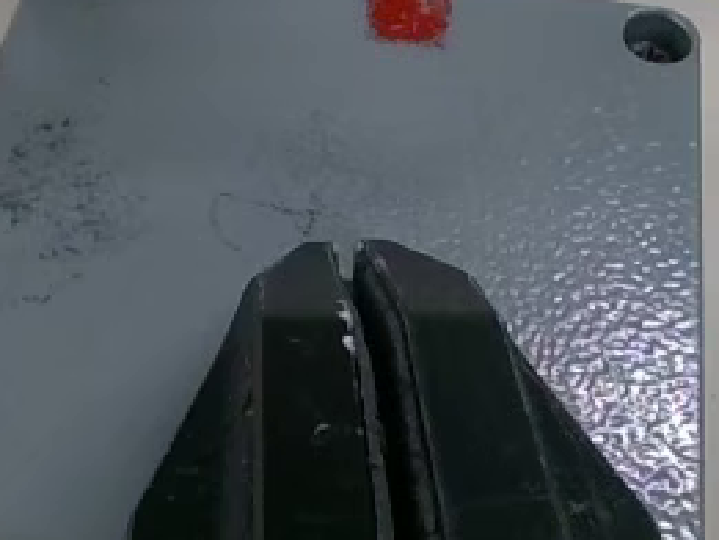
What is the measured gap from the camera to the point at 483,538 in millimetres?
63

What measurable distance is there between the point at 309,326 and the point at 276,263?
12 millimetres

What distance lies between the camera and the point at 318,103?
0.110 metres

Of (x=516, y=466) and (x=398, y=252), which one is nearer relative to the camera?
(x=516, y=466)

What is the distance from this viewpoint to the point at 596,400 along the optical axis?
9.7 cm

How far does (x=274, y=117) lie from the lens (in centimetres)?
10.9

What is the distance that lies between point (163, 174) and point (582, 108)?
0.142ft

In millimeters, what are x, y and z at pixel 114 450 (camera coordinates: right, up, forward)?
(-21, -15, 92)

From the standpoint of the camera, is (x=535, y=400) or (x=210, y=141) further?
(x=210, y=141)

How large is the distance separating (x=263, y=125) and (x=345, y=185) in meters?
0.011

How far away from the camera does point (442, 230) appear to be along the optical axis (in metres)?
0.105

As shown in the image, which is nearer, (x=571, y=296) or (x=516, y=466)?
(x=516, y=466)

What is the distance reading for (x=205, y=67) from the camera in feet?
0.363

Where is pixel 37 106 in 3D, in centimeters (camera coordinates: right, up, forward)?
(-3.3, 1.7, 10.7)

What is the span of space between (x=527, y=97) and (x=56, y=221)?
0.049 m

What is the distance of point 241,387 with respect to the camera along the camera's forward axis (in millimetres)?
79

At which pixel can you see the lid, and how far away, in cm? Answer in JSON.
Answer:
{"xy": [216, 141], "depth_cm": 10.7}

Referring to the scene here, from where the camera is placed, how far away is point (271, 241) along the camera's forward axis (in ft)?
0.337
